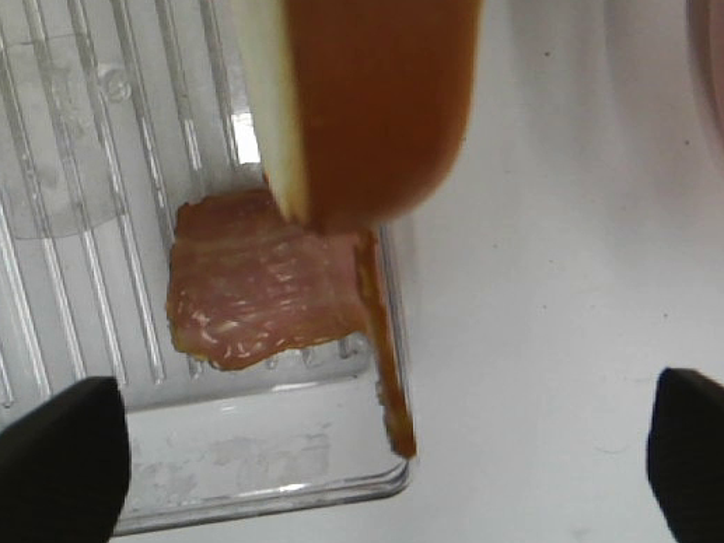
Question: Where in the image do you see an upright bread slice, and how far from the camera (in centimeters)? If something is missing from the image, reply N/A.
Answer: column 364, row 62, 6.2 cm

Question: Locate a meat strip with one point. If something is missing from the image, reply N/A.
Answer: column 266, row 293

